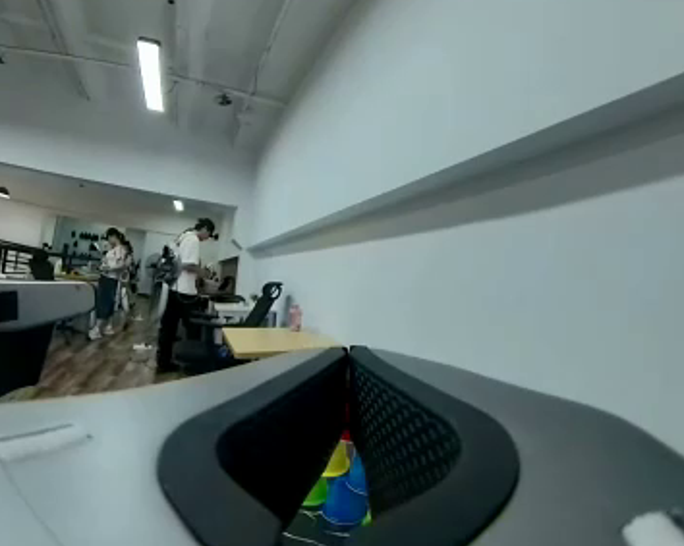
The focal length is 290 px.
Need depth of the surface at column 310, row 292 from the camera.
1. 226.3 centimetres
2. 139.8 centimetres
1
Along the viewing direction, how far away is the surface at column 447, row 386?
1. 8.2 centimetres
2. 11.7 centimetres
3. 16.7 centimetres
1
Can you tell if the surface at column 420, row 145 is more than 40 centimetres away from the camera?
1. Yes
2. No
1
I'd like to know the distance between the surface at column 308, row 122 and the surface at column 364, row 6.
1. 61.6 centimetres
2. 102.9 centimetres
2
